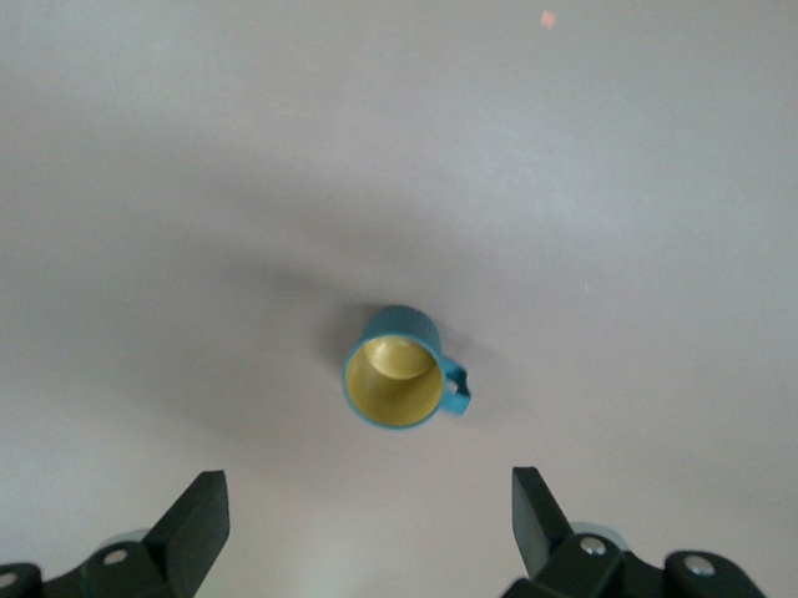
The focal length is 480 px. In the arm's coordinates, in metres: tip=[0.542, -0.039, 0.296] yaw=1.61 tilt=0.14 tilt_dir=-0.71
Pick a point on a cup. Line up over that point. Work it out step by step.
Cup: at (400, 370)
Spot straight below the gripper: (417, 296)
Error right in the picture ≈ -0.015 m
Error up in the picture ≈ -0.072 m
Picture right, in the arm's axes = (cos(yaw), sin(yaw)) = (cos(1.61), sin(1.61)) = (-0.039, 0.999)
Picture up, in the arm's axes = (-sin(yaw), cos(yaw)) = (-0.999, -0.039)
Move = error right × picture right + error up × picture up = -0.015 × (-0.039, 0.999) + (-0.072) × (-0.999, -0.039) = (0.073, -0.012) m
Goal = tip + move = (0.542, -0.039) + (0.073, -0.012) = (0.615, -0.051) m
Distance to move = √(0.073² + (-0.012)²) = 0.074 m
Lined up already (within 0.02 m)? 0.074 ≥ 0.02, so no
